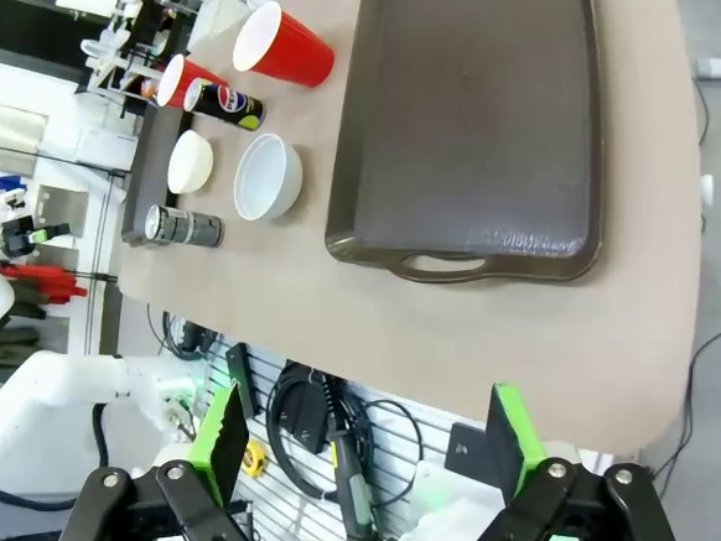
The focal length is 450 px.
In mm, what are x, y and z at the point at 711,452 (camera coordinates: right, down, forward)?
(941, 487, 868)

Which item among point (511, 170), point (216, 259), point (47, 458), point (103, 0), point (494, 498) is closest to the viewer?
point (511, 170)

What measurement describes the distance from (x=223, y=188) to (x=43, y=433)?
4.02 meters

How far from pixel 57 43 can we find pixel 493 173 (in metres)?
4.10

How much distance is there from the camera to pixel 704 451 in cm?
88.5

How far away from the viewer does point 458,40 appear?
41.6 cm

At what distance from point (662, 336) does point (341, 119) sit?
0.39 meters

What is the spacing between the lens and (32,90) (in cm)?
281.7

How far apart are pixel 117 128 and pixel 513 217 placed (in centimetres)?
396.7

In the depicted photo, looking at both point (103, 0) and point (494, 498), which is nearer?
point (494, 498)

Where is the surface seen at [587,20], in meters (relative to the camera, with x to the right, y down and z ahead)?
(0.199, -0.219, 0.315)

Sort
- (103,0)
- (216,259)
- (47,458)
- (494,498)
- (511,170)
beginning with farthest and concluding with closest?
1. (47,458)
2. (103,0)
3. (216,259)
4. (494,498)
5. (511,170)

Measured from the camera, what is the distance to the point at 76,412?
136.34 inches

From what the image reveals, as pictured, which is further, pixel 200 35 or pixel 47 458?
pixel 47 458

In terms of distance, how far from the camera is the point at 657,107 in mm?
279

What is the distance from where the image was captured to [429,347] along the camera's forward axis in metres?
0.41

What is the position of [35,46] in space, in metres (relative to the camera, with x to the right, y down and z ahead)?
(-2.730, -1.887, 2.726)

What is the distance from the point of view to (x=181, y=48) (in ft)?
8.15

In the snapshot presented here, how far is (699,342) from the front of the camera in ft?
3.13

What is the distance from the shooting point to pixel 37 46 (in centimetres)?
274.2

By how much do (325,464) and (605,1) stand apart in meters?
0.73

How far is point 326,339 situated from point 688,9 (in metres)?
1.44

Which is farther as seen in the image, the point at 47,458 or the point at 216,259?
the point at 47,458
